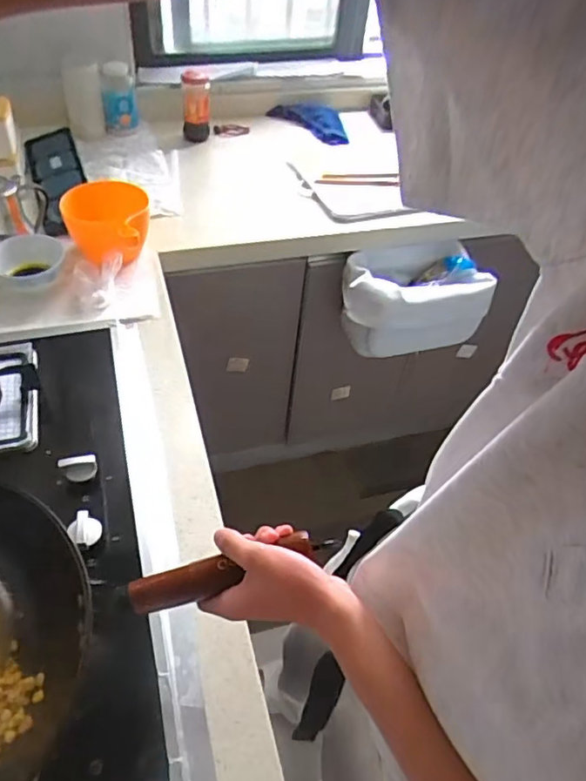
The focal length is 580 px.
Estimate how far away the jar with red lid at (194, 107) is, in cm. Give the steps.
Endpoints: (194, 69), (197, 144)
True span ≈ 17.8 cm
Span in pixels = √((197 − 194)² + (144 − 69)²) = 75 px
Distance = focal length × true span ÷ span in pixels = 580 × 17.8 ÷ 75 = 137.7 cm
